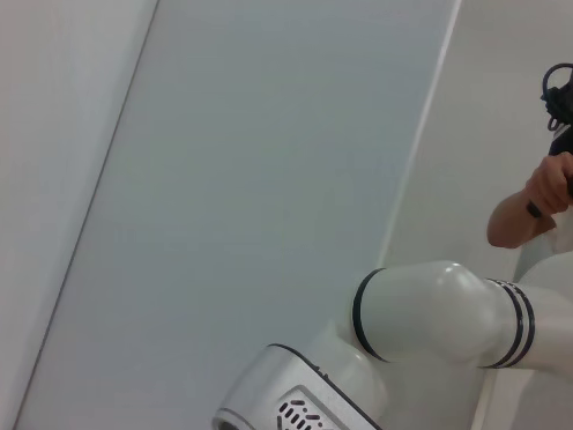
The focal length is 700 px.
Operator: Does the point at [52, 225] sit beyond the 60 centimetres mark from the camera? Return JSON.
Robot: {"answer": true}
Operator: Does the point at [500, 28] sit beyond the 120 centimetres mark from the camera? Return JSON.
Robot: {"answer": true}
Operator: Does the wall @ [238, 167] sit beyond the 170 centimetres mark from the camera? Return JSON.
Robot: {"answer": false}
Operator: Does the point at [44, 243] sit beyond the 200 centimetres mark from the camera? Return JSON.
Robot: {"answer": false}
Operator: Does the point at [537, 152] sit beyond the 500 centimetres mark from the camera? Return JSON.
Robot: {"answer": false}
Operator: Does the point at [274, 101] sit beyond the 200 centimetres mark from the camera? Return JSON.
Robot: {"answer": false}
